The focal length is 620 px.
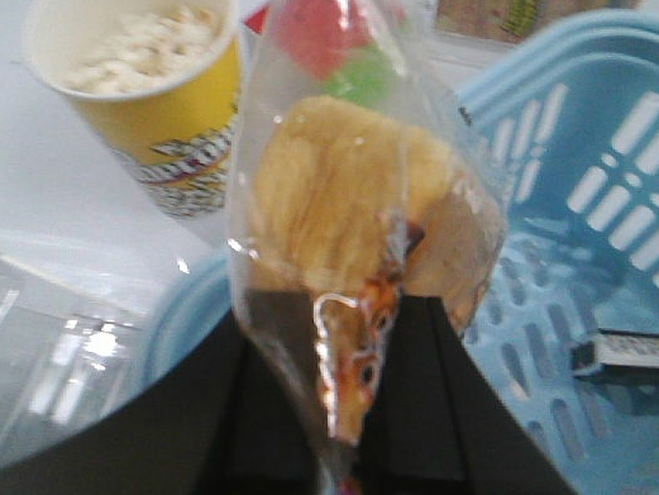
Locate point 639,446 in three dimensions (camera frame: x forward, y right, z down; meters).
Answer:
(0.393, 0.192, 0.122)

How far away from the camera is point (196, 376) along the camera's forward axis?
8.8 cm

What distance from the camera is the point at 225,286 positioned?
27.2cm

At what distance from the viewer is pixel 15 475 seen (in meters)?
0.068

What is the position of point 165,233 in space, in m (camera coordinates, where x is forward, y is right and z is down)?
(0.488, -0.128, -0.011)

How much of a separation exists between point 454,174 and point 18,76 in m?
0.552

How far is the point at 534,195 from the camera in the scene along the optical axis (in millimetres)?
444

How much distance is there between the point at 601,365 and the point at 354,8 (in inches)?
12.12

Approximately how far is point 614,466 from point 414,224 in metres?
0.339

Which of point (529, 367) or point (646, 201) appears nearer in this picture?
point (646, 201)

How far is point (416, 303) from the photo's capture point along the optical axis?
113mm

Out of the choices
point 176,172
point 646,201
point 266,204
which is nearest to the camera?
point 266,204

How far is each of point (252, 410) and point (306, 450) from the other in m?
0.011

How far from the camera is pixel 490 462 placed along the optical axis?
2.97 inches

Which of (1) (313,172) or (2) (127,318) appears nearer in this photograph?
(1) (313,172)

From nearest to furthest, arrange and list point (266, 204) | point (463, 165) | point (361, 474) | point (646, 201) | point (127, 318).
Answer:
point (361, 474) → point (266, 204) → point (463, 165) → point (646, 201) → point (127, 318)

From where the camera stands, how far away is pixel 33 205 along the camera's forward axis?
0.507m

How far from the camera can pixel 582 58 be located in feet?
1.046

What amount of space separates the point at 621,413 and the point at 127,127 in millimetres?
352

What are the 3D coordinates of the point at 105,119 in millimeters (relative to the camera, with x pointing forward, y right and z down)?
(350, -126, -72)

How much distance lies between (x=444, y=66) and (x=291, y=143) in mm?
460

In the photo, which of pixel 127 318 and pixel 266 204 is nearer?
pixel 266 204

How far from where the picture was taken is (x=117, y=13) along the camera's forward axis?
35.9cm
